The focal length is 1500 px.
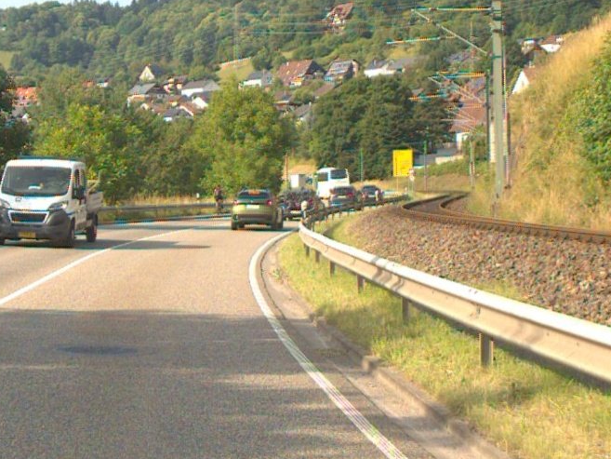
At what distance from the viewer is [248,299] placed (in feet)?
73.8

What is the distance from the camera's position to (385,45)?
58.7m

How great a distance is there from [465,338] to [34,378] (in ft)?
13.4

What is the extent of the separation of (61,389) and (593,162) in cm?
2786

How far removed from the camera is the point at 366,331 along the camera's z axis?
1602 cm

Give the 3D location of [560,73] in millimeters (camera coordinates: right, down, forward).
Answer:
(8212, -4871, 50173)

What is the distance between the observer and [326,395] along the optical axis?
39.0 ft

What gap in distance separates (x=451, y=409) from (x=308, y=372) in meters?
2.66

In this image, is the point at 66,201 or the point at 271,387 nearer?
the point at 271,387

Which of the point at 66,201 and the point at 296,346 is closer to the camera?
the point at 296,346

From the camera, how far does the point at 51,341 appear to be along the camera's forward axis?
15.2m

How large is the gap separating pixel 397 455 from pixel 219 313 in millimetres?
10420

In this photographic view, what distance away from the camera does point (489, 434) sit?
384 inches

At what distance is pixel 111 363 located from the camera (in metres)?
13.4

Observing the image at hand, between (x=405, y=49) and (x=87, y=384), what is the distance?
157 ft

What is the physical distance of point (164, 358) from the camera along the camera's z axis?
14.0m

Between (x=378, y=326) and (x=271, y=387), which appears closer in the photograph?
(x=271, y=387)

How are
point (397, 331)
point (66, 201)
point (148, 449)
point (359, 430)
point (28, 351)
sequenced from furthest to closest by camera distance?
1. point (66, 201)
2. point (397, 331)
3. point (28, 351)
4. point (359, 430)
5. point (148, 449)

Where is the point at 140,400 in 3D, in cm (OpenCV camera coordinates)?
(-123, 122, 1117)

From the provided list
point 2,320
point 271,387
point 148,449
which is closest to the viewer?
point 148,449

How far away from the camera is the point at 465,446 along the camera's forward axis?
9813mm

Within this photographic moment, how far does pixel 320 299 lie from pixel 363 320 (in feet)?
8.85

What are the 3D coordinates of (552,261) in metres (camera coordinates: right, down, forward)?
(3.12, 0.38, 19.72)
